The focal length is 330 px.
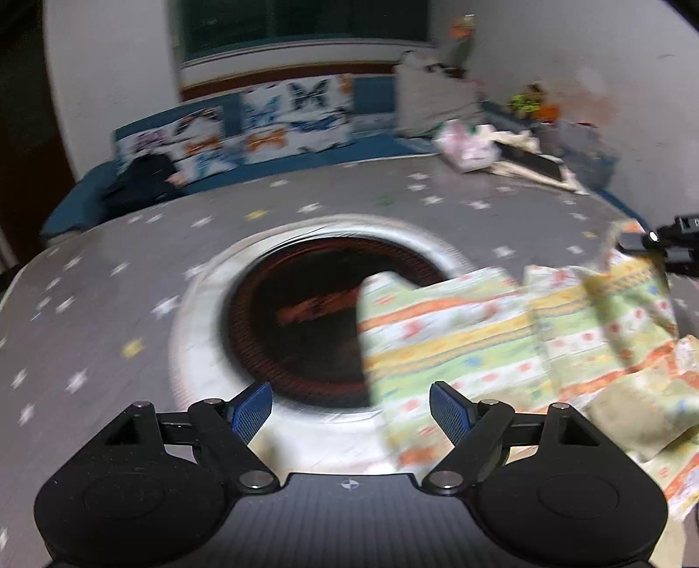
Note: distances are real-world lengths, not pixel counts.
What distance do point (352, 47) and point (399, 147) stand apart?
1.250 metres

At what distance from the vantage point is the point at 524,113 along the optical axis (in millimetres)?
1534

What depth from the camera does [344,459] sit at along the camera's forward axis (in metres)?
0.203

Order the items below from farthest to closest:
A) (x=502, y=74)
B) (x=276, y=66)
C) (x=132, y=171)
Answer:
(x=276, y=66)
(x=502, y=74)
(x=132, y=171)

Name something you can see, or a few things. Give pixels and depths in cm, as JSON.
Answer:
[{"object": "round heater", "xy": [297, 323], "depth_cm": 29.5}, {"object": "striped cloth", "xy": [459, 323], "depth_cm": 28.1}]

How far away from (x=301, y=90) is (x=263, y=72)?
1.567ft

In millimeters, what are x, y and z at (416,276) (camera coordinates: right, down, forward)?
(68, -32, 338)

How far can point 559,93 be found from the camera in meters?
1.324

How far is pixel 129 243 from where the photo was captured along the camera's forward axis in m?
0.409

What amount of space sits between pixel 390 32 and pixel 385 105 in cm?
117.0

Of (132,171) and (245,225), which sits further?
(132,171)

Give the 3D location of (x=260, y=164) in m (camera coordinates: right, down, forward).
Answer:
(-0.458, -0.714, 1.473)

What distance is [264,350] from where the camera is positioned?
273mm

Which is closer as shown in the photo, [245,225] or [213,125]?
[245,225]

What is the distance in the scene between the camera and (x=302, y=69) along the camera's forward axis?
1687 mm

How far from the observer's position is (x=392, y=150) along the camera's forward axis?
62.12 inches

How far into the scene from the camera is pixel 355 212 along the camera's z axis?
429 millimetres

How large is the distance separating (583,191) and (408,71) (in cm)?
162.3
